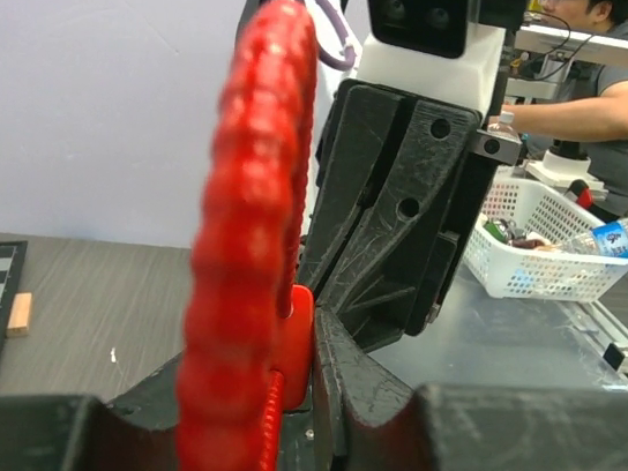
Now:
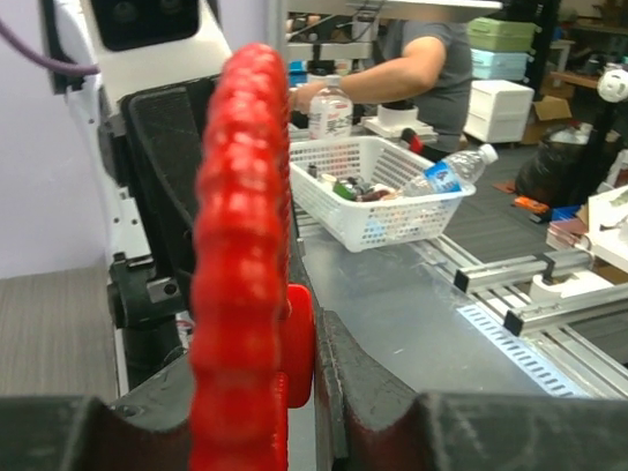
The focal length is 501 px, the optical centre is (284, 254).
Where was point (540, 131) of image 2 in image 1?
out of view
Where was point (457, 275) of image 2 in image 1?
[609, 349]
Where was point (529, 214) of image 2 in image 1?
out of view
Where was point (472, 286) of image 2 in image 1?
[626, 366]
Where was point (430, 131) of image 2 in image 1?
[600, 187]
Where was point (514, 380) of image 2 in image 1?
out of view
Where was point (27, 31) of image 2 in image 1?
[229, 29]
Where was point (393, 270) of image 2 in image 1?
[534, 326]
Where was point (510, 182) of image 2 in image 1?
out of view
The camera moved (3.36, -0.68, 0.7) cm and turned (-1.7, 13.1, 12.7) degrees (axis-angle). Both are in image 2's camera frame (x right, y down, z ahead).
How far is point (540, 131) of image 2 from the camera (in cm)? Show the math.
Match in image 1: out of view, so can't triangulate
Estimated depth ≈ 413.4 cm
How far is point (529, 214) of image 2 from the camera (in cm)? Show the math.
Match in image 1: out of view, so can't triangulate
Estimated depth ≈ 298.2 cm
